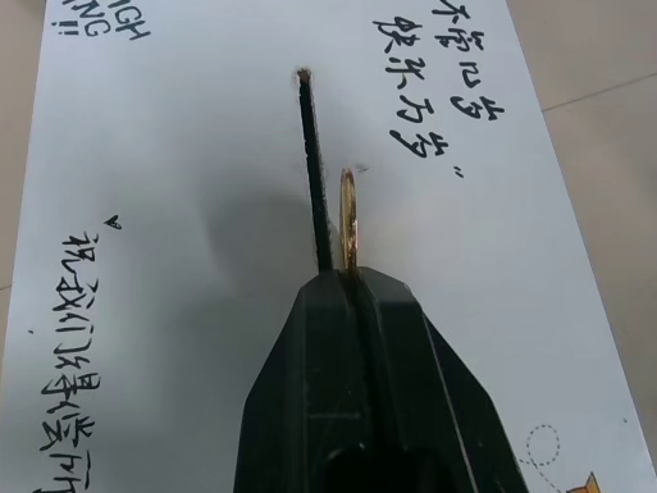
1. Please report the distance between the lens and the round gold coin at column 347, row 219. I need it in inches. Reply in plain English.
The round gold coin at column 347, row 219 appears at a camera distance of 4.2 inches.
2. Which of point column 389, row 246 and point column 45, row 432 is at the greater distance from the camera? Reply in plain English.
Ranking point column 389, row 246 and point column 45, row 432 by depth, the farther comes out as point column 389, row 246.
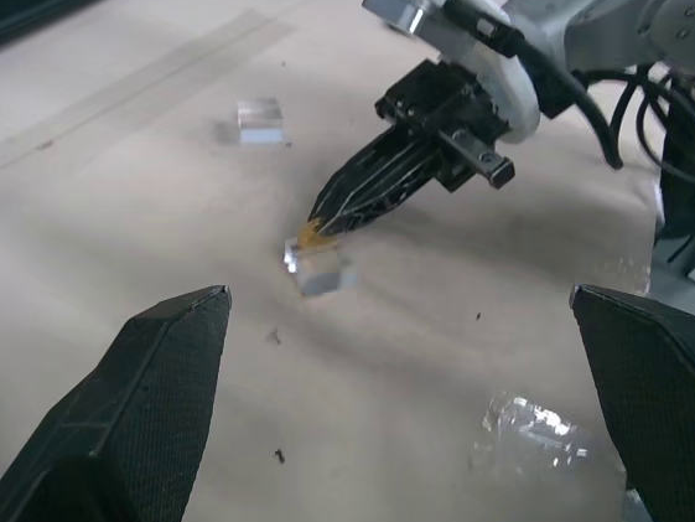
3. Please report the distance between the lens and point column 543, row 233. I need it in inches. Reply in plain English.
Point column 543, row 233 appears at a camera distance of 12.2 inches.
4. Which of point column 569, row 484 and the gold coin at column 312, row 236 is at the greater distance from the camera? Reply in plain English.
Ranking point column 569, row 484 and the gold coin at column 312, row 236 by depth, the farther comes out as the gold coin at column 312, row 236.
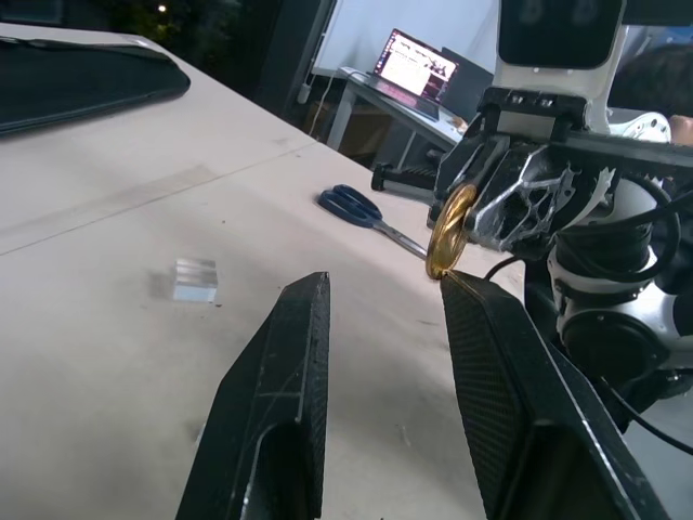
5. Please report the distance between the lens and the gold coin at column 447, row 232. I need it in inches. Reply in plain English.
The gold coin at column 447, row 232 appears at a camera distance of 4.3 inches.
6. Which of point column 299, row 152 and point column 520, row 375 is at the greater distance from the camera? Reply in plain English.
Ranking point column 299, row 152 and point column 520, row 375 by depth, the farther comes out as point column 299, row 152.
